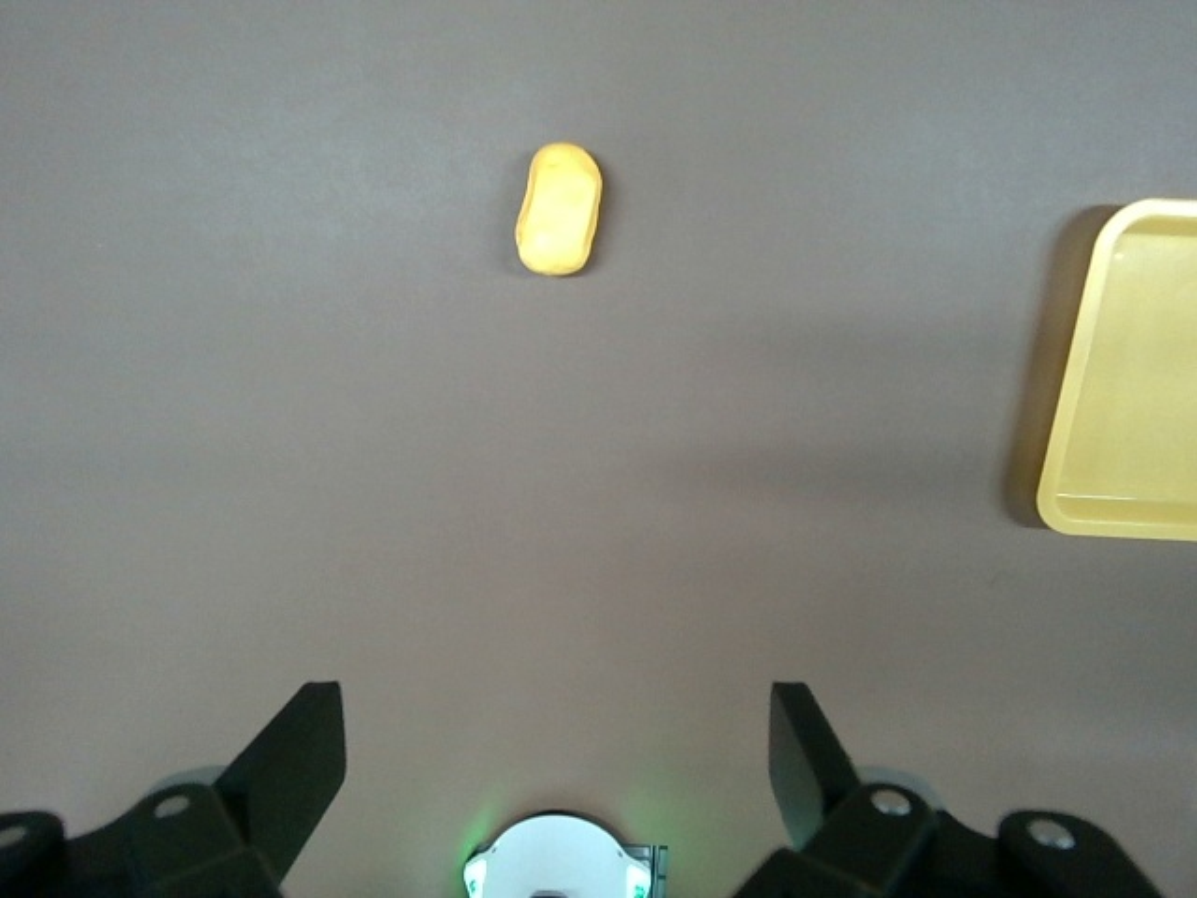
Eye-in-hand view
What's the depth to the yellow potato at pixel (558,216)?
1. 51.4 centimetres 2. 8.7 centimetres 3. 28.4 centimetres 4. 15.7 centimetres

1

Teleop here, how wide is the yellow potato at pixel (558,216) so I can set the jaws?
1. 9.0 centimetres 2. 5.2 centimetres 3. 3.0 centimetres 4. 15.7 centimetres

2

